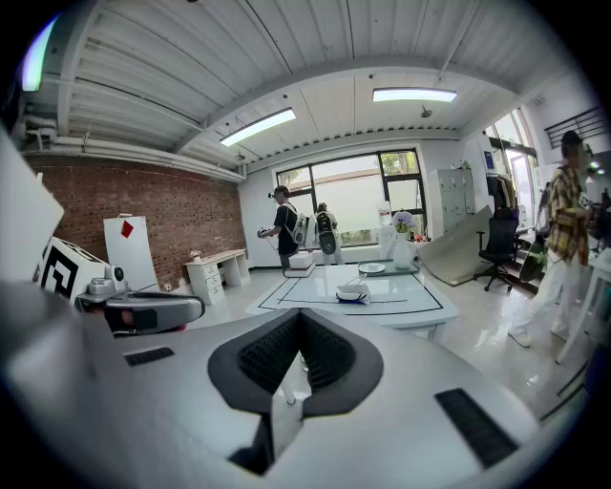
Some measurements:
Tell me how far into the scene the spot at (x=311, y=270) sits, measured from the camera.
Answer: ~96 cm
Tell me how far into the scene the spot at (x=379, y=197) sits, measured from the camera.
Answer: ~305 cm
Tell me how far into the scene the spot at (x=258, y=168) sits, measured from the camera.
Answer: ~339 cm
